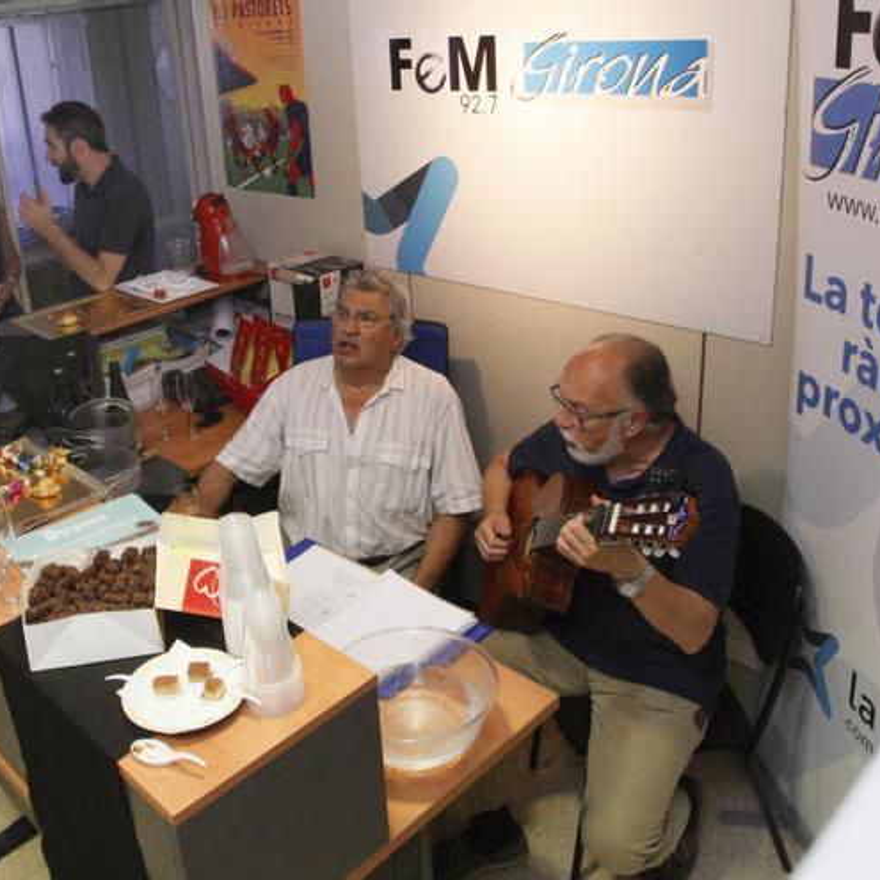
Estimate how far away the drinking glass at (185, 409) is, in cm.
353.1
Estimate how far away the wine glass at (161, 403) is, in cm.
376.2
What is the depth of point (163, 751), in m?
1.423
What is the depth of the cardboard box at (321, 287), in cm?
365.0
